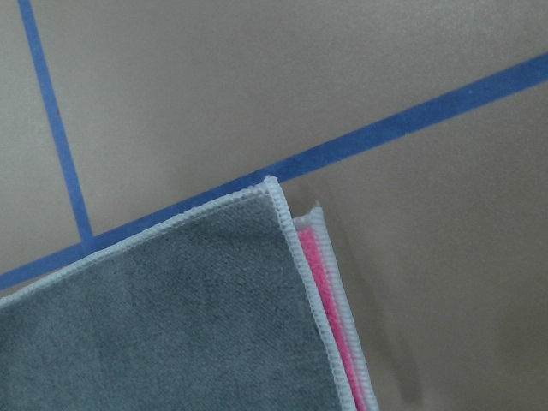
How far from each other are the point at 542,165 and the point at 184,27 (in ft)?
0.582

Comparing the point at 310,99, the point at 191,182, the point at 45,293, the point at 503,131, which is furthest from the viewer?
the point at 45,293

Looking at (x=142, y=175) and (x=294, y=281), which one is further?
(x=142, y=175)

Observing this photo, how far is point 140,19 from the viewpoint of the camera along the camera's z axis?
0.218 m

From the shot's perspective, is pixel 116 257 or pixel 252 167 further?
pixel 116 257

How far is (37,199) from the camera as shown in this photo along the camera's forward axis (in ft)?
0.817

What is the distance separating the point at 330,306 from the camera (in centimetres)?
17.7

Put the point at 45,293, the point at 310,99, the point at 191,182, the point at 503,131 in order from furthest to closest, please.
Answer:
the point at 45,293, the point at 191,182, the point at 310,99, the point at 503,131

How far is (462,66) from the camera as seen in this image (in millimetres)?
158

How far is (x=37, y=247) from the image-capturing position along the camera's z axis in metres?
0.249

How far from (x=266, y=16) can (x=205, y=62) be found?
0.127 ft

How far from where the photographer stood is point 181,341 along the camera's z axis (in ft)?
0.651

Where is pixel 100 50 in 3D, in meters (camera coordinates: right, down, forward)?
(-0.101, -0.089, 0.229)

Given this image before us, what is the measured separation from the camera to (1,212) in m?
0.262

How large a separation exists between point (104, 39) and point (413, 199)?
19.3cm

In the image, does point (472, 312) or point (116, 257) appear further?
point (116, 257)

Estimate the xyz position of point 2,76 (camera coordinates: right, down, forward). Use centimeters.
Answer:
(-18.0, -8.5, 26.1)

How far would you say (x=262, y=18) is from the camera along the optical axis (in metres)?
0.191

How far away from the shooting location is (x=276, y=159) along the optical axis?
188mm

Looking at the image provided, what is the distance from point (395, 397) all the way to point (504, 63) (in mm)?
143

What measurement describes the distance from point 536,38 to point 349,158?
0.083 metres

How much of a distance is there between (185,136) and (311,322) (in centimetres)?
11.3

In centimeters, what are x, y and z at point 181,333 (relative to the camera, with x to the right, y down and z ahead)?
(-4.7, 6.5, 19.8)
